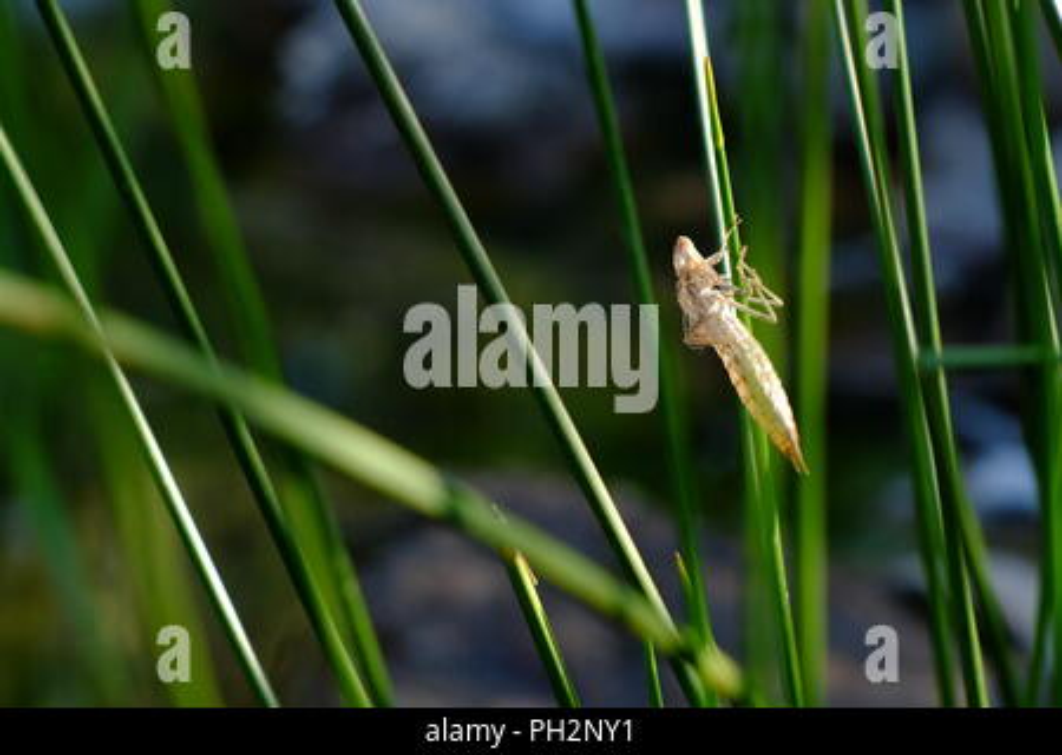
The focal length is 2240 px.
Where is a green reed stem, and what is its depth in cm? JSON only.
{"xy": [541, 631], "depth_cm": 28.7}
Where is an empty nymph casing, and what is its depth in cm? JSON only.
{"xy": [732, 345], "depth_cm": 35.3}
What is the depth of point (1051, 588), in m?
0.28
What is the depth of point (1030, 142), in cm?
29.6
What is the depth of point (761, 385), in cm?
32.6
